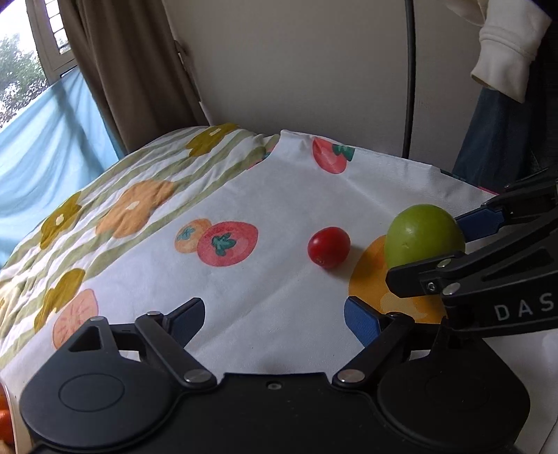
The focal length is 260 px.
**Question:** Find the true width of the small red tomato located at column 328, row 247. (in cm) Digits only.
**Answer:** 3.0

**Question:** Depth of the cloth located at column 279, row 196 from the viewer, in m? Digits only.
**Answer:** 0.273

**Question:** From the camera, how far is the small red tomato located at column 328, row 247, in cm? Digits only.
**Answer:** 18.4

